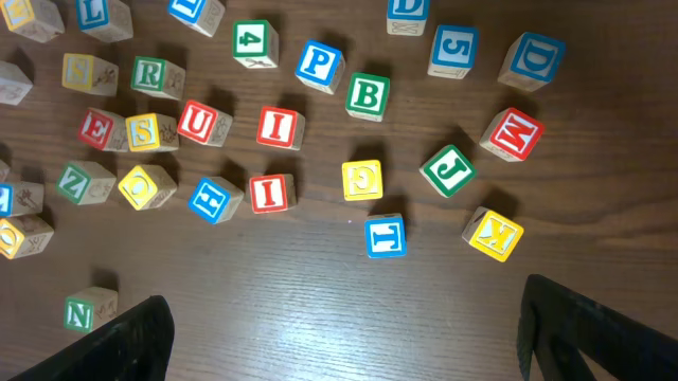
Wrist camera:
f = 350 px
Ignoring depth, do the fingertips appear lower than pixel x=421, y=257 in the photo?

Yes

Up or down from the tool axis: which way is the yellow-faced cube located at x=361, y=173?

Down

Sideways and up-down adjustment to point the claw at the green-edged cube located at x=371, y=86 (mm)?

Right 26 mm / up 33 mm

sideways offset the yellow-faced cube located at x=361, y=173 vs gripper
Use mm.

Right 19 mm

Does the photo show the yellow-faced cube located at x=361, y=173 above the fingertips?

Yes

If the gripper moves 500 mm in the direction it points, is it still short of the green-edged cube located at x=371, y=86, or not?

No

